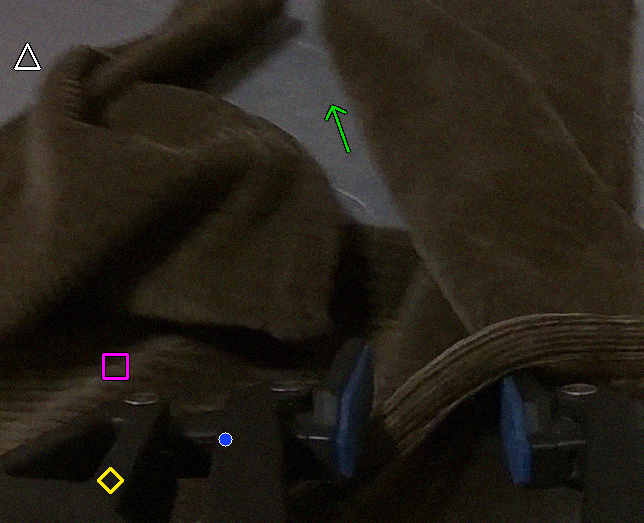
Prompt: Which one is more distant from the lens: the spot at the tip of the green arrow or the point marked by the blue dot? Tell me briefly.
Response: The farther one is the spot at the tip of the green arrow.

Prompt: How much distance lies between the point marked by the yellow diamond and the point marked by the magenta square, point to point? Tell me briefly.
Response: Somewhere around 176 mm.

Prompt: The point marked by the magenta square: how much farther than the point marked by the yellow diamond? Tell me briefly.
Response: Estimated 168 mm.

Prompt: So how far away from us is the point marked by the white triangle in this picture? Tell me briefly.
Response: That's 611 mm.

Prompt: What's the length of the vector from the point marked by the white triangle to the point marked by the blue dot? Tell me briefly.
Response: About 645 mm apart.

